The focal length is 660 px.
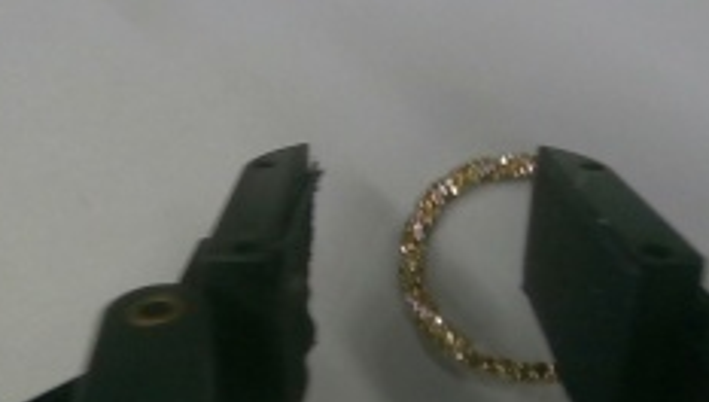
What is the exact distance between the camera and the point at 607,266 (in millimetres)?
76

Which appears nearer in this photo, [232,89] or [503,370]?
[503,370]

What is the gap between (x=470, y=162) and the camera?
0.447 ft

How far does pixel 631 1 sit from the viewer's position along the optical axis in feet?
0.493

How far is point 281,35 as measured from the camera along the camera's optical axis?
6.18 inches

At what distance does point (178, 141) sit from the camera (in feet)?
0.481

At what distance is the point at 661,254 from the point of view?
2.88 inches

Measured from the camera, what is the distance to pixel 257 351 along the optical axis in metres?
0.076

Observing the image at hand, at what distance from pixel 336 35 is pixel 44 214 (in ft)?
0.252

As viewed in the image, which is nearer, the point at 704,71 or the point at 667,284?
the point at 667,284

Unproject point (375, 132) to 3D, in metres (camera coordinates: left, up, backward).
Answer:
(-0.005, 0.015, -0.142)

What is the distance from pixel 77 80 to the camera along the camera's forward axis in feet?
0.518

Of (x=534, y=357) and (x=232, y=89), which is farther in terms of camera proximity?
(x=232, y=89)

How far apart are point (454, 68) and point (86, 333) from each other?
9.5 cm

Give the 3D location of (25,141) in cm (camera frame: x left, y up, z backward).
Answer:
(7.6, 1.4, -15.1)

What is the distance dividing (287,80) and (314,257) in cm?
4.4

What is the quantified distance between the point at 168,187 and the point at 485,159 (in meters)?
0.067

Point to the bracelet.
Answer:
[421,260]
